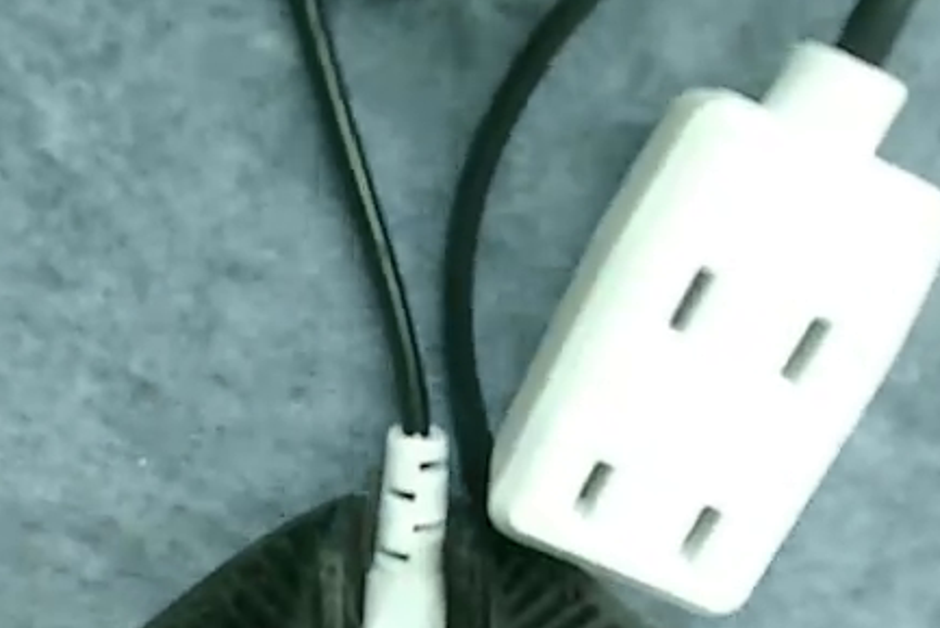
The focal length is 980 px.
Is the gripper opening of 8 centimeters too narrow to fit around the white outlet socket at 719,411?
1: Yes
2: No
2: No

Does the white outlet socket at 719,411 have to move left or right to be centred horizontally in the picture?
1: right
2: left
2: left

